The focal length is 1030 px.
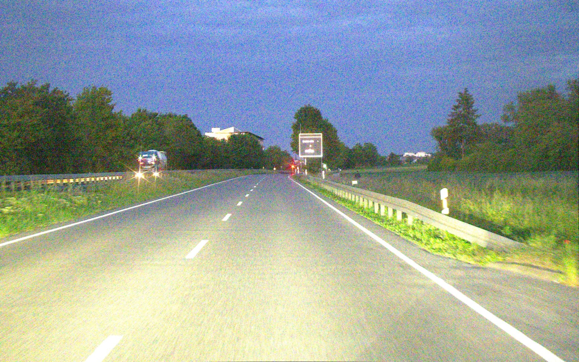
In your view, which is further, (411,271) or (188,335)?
(411,271)

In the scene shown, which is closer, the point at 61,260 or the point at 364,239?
the point at 61,260

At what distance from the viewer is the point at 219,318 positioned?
403 inches

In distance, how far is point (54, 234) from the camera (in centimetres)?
2152

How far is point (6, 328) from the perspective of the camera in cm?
940

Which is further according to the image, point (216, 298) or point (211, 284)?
point (211, 284)

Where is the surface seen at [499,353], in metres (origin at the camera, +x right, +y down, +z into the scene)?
(1.72, 1.42, 8.38)

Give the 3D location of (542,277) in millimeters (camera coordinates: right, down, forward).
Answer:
(3431, 1342, 13927)

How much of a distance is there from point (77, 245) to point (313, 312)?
8.92m

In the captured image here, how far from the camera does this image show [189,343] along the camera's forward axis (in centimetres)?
871

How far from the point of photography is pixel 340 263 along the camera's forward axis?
15974 mm

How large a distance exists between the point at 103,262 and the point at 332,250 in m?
4.56

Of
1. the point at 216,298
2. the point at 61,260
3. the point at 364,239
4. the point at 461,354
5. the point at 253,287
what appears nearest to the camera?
the point at 461,354

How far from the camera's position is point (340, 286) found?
1300 centimetres

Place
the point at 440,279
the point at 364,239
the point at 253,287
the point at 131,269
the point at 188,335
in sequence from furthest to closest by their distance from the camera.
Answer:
the point at 364,239 > the point at 131,269 > the point at 440,279 > the point at 253,287 > the point at 188,335

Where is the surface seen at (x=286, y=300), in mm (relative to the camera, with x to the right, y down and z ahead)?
(-6, 1363, 11565)

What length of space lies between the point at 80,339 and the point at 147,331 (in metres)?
0.72

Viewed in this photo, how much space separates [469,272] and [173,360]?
24.8 feet

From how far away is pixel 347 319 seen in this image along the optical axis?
33.6 ft

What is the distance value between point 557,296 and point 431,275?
2.61 metres

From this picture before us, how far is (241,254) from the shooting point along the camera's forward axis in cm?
1753

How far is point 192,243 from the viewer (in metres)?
19.5

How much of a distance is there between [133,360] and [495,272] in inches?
313
